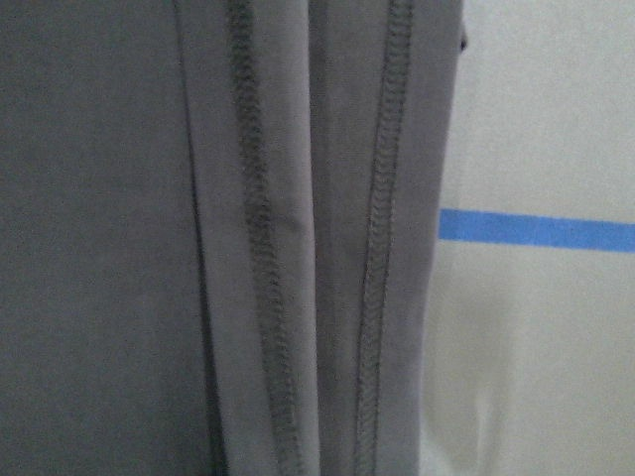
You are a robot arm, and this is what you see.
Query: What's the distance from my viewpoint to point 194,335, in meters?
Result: About 0.134 m
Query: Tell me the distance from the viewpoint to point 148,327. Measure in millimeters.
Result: About 132 mm
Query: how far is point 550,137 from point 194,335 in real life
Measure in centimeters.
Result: About 12.7 cm
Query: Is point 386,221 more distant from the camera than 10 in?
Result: No
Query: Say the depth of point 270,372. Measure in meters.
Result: About 0.137 m
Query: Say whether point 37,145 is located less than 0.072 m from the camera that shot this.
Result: No
